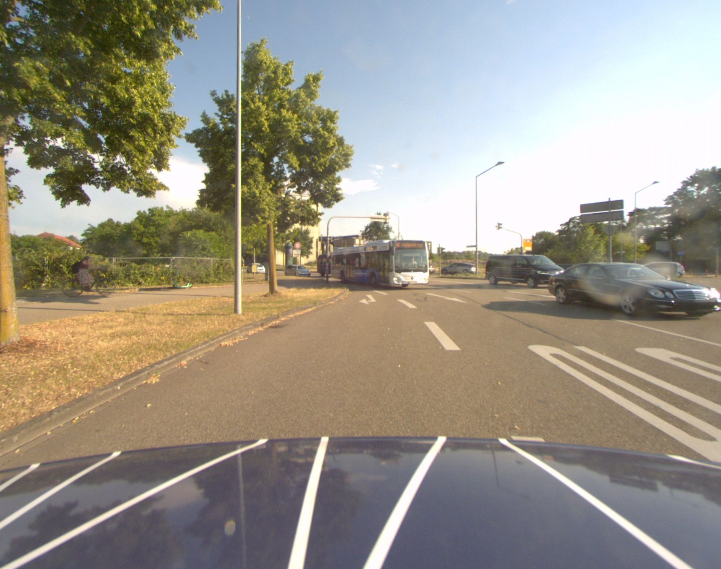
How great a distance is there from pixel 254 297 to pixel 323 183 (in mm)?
6158

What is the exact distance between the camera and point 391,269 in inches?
825

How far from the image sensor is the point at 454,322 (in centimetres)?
986

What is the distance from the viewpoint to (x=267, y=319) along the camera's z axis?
9.48 metres

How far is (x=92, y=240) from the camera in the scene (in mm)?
70505

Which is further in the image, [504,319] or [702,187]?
[702,187]

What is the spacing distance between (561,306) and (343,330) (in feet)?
28.6

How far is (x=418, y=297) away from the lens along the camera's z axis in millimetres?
17028

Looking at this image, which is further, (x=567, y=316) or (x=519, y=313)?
(x=519, y=313)

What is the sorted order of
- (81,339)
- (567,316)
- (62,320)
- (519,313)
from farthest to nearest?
(519,313) → (567,316) → (62,320) → (81,339)

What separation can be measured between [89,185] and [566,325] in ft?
37.5

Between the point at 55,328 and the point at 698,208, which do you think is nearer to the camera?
the point at 55,328

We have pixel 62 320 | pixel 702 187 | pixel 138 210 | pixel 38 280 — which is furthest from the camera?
pixel 702 187

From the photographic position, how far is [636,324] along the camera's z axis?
9.57 m

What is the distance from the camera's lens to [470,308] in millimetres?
12646

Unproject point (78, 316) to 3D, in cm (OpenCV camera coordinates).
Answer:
(-822, 94, 933)

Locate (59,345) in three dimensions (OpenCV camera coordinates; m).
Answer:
(-5.56, 1.13, 5.92)

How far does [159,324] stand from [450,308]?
9401mm

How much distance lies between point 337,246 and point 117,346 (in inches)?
865

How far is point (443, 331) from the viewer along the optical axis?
340 inches

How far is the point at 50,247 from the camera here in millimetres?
62731

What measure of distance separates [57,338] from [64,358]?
229 cm

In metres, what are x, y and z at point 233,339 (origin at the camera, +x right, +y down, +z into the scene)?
(-2.68, 1.15, 7.09)
